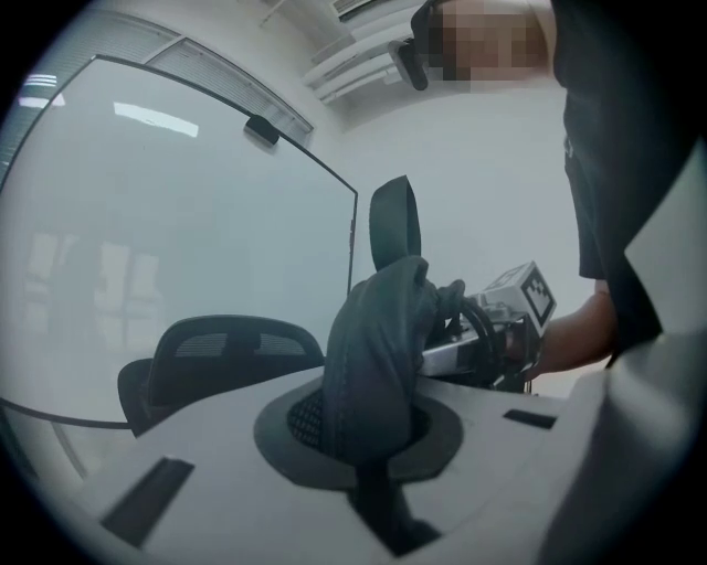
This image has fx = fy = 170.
<question>Which is closer: the spot at [366, 352], the chair at [222, 354]?
Options: the spot at [366, 352] | the chair at [222, 354]</question>
<answer>the spot at [366, 352]</answer>
<question>Find the depth of the spot at [403, 163].
Options: 51.2 centimeters | 82.2 centimeters | 31.9 centimeters</question>
<answer>82.2 centimeters</answer>
<question>Please report how much more distance separates the camera from the spot at [397, 135] than from the spot at [447, 258].
Options: 11.1 centimeters | 5.3 centimeters | 23.4 centimeters</question>
<answer>23.4 centimeters</answer>
<question>depth from camera for the spot at [439, 214]
Options: 29.2 centimeters | 68.4 centimeters | 19.1 centimeters | 44.7 centimeters</question>
<answer>68.4 centimeters</answer>
